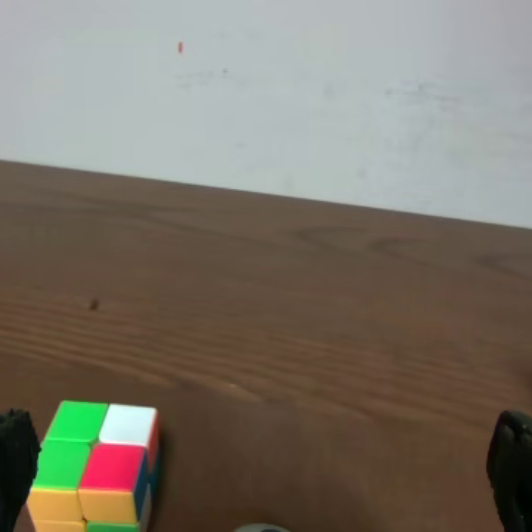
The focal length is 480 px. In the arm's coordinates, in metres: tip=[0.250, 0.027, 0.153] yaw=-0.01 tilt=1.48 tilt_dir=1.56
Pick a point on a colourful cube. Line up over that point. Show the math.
Colourful cube: pixel (93, 489)
Going straight down, the gripper lands: below the picture
Error right in the picture ≈ -0.060 m
Error up in the picture ≈ 0.063 m
Picture right, in the arm's axes = (cos(yaw), sin(yaw)) = (cos(-0.01), sin(-0.01)) = (1.000, -0.010)
Picture up, in the arm's axes = (-sin(yaw), cos(yaw)) = (0.010, 1.000)
Move = error right × picture right + error up × picture up = -0.060 × (1.000, -0.010) + 0.063 × (0.010, 1.000) = (-0.059, 0.064) m
New position = tip + move = (0.250, 0.027) + (-0.059, 0.064) = (0.191, 0.091) m
Distance to move = √((-0.059)² + 0.064²) = 0.087 m
Lined up to begin with (within 0.02 m)? 0.087 ≥ 0.02, so no
